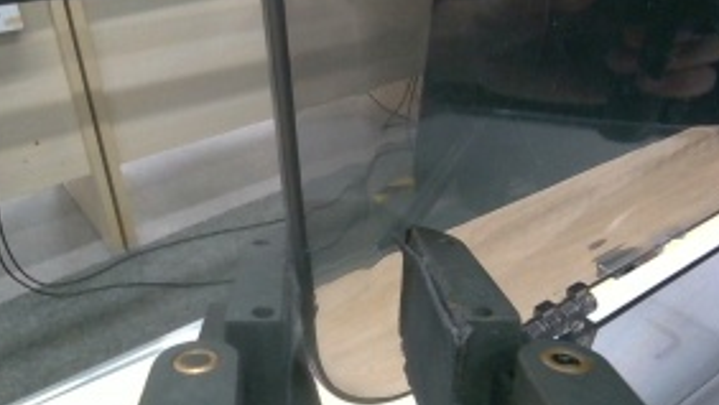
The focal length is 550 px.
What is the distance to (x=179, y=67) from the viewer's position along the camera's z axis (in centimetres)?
126.4

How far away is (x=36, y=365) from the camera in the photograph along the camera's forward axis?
1.05 m

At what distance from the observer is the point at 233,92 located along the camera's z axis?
4.543 feet

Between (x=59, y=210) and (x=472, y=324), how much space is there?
1.67 m

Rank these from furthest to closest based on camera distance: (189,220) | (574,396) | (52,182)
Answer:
(189,220) > (52,182) > (574,396)

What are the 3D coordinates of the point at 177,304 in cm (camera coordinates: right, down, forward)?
(-42.5, 23.7, 123.5)

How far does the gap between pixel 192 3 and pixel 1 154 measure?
0.52 metres

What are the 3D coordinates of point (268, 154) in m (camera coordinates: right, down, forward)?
(-0.307, -0.161, 1.846)

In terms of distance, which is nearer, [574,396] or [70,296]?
[574,396]

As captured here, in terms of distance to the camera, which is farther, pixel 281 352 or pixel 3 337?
pixel 3 337

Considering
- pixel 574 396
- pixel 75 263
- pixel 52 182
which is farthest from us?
pixel 75 263

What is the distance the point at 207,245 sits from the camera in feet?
4.68

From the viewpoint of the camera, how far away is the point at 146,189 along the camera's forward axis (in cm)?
162.4

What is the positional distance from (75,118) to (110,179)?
0.18 m

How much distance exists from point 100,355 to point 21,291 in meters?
0.32

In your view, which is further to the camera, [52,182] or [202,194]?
[202,194]

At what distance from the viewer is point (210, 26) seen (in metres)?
1.27

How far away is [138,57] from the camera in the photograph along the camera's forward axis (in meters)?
1.19

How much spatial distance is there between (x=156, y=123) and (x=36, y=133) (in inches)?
10.87

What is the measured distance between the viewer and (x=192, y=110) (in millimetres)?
1336

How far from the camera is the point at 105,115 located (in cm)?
119.2

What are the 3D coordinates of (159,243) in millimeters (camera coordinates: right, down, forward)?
(-533, 108, 1416)
